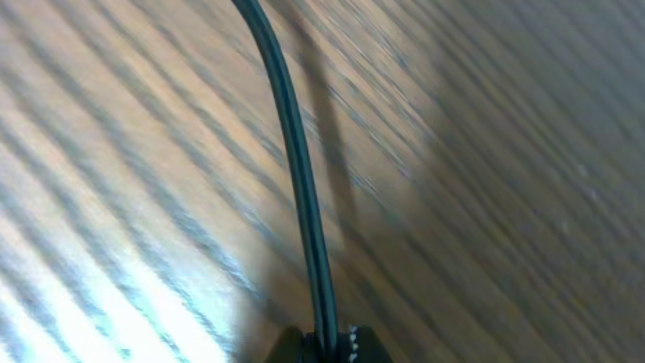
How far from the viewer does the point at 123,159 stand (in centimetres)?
11.0

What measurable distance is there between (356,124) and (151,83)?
51 mm

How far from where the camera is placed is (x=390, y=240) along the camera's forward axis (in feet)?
0.362

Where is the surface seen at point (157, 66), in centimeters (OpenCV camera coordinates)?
(-4.1, -2.8, 11.3)

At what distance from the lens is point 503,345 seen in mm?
109

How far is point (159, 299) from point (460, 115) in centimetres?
8.6

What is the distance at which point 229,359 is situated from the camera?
0.105 metres

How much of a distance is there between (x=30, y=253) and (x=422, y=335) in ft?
0.311

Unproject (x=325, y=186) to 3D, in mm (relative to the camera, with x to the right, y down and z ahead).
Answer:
(1, 1, 111)

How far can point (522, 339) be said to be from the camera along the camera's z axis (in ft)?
0.358

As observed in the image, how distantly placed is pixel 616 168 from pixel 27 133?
147 mm

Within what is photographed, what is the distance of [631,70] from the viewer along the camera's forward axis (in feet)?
0.389

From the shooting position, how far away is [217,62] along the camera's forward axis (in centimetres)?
11.4

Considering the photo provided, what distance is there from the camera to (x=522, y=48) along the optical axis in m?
0.118

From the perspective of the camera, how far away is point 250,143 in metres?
0.112

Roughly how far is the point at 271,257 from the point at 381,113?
1.76 inches

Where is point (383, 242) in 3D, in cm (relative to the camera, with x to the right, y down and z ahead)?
(1.5, 1.5, 11.0)
